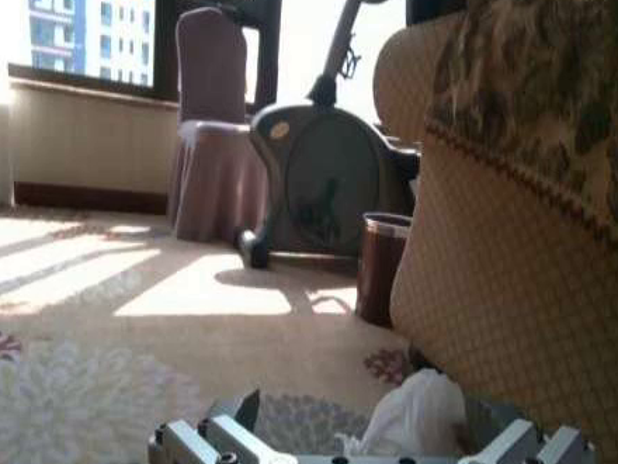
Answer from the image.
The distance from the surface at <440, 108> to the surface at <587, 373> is 43.0 cm.
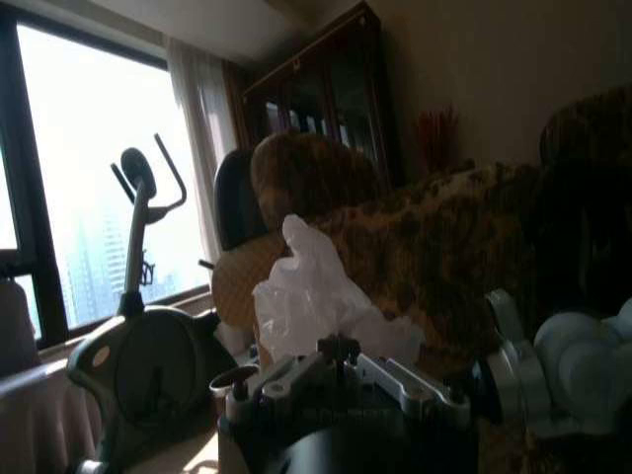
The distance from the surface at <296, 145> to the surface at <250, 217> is 26.6 cm.
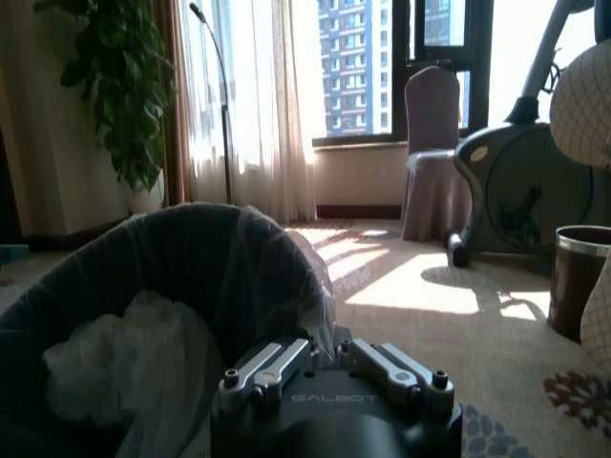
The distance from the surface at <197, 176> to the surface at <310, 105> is 128.7 cm.
